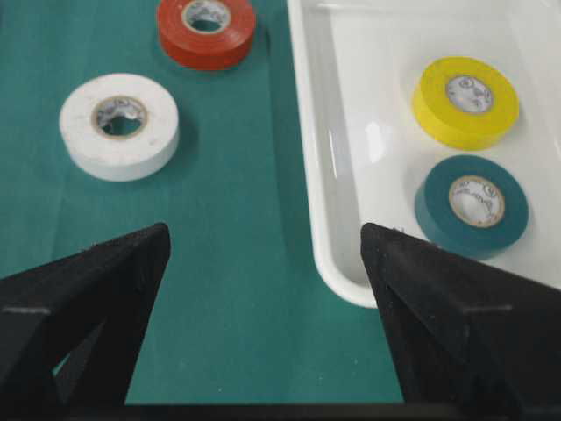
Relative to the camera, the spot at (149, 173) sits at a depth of 37.1 cm.
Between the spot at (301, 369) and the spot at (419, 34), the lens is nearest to the spot at (301, 369).
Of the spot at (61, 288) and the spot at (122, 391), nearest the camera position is the spot at (61, 288).
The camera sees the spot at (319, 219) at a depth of 32.8 cm.
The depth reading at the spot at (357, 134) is 40.4 cm.
